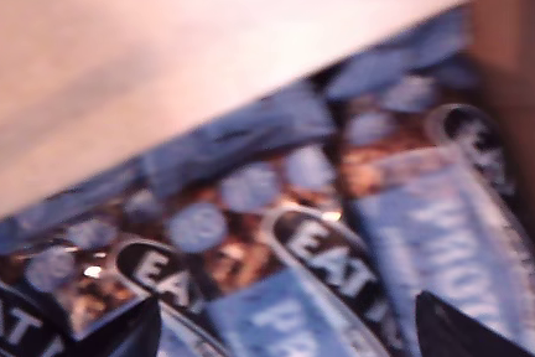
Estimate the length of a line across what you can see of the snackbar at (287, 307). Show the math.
True size ≈ 4.0 cm
Opposite edges: (219, 331), (376, 278)
Apparent size = √((376 − 219)² + (331 − 278)²) = 166 px
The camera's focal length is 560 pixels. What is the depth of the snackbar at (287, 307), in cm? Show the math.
Depth = focal length × true size / apparent size = 560 × 4.0 / 166 = 13.5 cm
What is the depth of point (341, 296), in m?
0.132
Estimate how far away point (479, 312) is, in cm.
13.8
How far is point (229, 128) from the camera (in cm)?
12.9
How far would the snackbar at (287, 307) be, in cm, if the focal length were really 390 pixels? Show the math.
Depth = focal length × true size / apparent size = 390 × 4.0 / 166 = 9.4 cm
